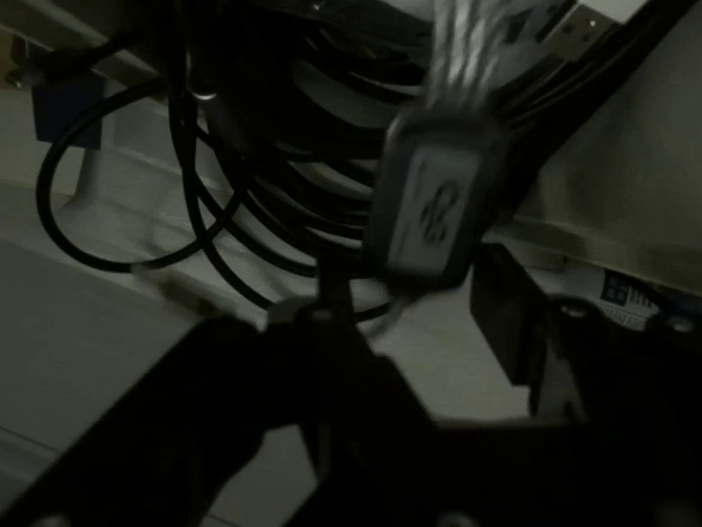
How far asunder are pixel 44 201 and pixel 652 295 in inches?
11.25

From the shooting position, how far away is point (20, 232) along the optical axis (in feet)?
1.146

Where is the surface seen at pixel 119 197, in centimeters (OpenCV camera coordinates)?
(-13.9, -4.0, 34.7)

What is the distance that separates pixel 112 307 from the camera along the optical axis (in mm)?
359

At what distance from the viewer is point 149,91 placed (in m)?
0.263

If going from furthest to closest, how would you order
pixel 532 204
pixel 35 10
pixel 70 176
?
1. pixel 70 176
2. pixel 532 204
3. pixel 35 10

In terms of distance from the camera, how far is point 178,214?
351 millimetres

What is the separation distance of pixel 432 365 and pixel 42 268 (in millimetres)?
244

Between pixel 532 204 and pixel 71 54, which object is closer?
pixel 71 54

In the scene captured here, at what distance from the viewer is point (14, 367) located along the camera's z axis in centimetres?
36.2

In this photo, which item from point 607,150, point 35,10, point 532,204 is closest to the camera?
point 35,10

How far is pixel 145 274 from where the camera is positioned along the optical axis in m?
0.355

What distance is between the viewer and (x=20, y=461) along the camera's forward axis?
370 millimetres

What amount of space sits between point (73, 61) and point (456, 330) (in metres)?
0.246

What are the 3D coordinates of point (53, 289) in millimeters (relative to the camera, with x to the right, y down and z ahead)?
(-183, 16, 356)

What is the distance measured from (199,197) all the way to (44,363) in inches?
5.86

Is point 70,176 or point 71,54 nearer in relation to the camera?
point 71,54

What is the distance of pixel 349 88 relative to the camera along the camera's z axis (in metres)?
0.300

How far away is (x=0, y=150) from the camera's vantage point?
1.107 feet

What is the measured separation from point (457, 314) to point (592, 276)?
8.5 centimetres

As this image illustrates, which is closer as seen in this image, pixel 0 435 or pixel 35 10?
pixel 35 10

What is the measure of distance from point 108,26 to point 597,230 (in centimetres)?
18.5

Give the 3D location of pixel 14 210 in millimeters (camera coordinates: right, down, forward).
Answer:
(-203, -32, 347)
